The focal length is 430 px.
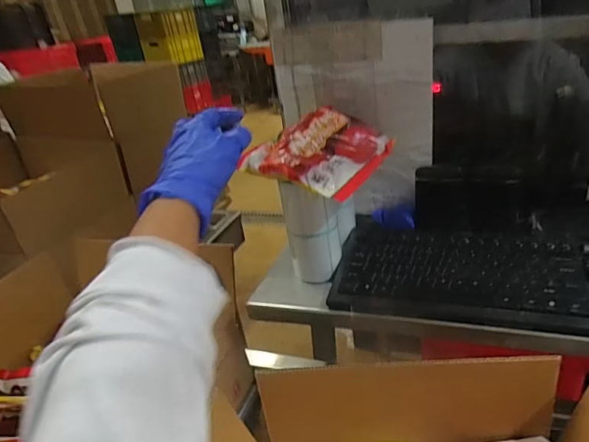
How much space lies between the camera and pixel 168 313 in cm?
25.3

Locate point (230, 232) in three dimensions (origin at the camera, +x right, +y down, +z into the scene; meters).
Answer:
(-0.189, 0.036, 1.342)

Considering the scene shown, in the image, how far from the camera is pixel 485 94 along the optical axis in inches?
41.01

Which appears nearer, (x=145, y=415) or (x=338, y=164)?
(x=145, y=415)

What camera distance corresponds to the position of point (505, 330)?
45.1cm

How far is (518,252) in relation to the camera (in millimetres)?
513

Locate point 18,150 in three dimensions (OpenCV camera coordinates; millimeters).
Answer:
(-617, -160, 1065)

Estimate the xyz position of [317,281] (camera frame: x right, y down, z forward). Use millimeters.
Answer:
(34, 83, 581)

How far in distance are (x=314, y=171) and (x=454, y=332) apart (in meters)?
0.245

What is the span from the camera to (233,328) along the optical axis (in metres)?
0.653

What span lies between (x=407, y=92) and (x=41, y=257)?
603mm

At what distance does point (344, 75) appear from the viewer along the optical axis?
0.577 meters

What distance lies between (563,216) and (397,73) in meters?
0.300

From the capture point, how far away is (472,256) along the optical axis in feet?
1.721

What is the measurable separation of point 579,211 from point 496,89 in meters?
0.605

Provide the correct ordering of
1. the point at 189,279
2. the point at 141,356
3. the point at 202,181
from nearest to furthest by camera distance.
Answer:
the point at 141,356
the point at 189,279
the point at 202,181

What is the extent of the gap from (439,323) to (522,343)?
9.3cm

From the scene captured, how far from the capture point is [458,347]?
47.1 cm

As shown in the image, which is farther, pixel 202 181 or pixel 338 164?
pixel 338 164

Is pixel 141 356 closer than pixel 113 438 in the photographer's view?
No

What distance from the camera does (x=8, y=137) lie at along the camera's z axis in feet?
3.431

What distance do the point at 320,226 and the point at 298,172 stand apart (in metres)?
0.091

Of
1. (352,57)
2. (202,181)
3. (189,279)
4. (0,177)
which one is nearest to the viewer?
(189,279)
